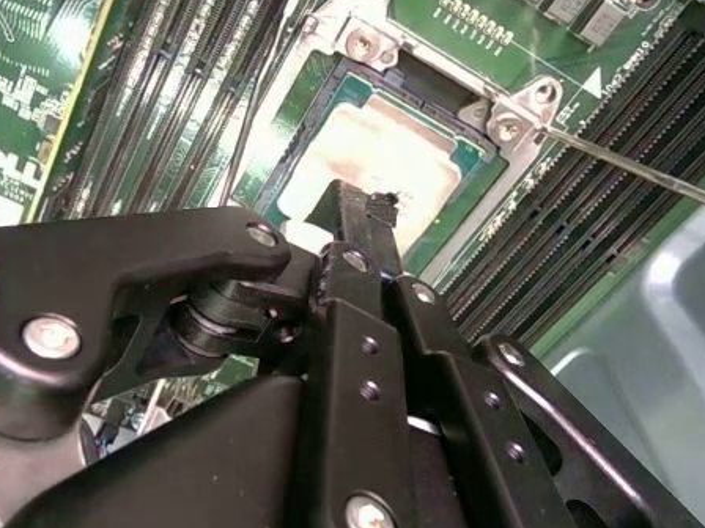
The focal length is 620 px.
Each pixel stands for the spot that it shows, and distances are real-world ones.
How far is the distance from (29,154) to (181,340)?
0.362 ft

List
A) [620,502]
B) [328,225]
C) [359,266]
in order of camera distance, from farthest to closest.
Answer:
1. [328,225]
2. [359,266]
3. [620,502]

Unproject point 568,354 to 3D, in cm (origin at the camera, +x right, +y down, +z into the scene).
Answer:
(7.3, 3.1, 21.8)

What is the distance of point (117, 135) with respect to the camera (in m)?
0.17

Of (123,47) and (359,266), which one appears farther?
(123,47)

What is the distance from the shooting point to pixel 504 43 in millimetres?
164

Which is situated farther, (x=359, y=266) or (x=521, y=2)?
(x=521, y=2)

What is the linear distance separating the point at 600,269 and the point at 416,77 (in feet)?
0.29

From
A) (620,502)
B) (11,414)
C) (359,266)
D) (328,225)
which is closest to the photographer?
(11,414)

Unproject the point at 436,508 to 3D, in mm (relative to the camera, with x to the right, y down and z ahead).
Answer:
(11, 31, 80)

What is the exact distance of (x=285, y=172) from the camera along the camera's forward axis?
0.589 ft

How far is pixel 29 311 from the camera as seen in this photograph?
67 millimetres

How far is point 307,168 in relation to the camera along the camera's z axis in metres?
0.18

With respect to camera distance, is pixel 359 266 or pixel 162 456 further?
pixel 359 266

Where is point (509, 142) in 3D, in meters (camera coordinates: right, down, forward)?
(0.043, -0.034, 0.177)

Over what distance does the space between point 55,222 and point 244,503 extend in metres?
0.05

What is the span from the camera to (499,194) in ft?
0.62

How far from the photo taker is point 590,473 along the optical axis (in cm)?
10.5

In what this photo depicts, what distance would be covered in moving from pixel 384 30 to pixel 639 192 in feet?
0.29

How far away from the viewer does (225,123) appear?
17.4 cm

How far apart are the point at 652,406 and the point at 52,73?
191 mm

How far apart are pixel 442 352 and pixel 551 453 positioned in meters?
0.03

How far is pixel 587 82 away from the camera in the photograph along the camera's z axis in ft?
0.56
